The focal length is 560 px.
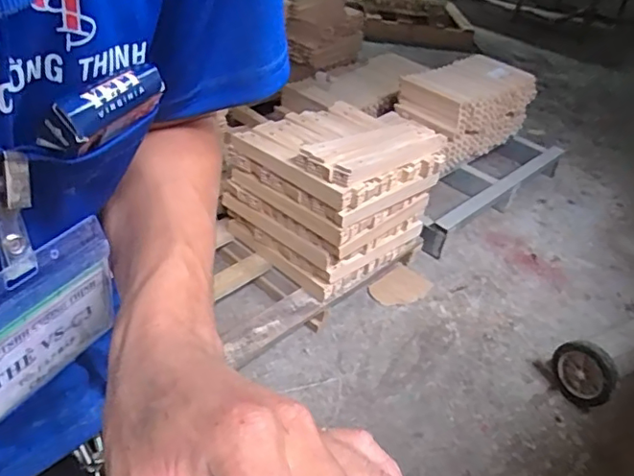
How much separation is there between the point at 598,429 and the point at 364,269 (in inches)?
30.15

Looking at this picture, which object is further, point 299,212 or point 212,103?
point 299,212

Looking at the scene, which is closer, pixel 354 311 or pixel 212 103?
pixel 212 103

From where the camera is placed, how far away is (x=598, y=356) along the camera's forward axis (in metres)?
1.447

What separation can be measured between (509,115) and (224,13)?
2428mm

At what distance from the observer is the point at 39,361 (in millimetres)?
285

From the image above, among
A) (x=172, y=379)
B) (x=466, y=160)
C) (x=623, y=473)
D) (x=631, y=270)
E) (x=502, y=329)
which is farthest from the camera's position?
(x=466, y=160)

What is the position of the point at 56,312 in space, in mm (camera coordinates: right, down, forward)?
(-133, 38, 281)

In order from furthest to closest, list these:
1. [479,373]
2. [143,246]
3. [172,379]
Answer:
[479,373] → [143,246] → [172,379]

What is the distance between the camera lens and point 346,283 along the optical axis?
163.3cm

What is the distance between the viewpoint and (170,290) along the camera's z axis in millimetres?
267

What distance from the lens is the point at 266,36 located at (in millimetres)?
318

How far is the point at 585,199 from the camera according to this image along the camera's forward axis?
2.473 m

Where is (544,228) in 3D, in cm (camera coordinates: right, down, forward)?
(91.5, -3.7, 224.4)

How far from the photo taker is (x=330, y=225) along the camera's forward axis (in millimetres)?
1458

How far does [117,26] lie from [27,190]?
0.265 feet

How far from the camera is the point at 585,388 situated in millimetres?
1462

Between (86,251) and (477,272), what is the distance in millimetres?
1831

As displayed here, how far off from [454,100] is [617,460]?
1.451m

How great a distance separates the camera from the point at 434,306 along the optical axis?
1.781 meters

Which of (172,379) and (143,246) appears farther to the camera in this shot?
(143,246)

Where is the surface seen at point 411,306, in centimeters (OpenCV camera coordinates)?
(30.4, 21.9, 178.0)

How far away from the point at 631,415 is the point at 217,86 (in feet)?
5.503
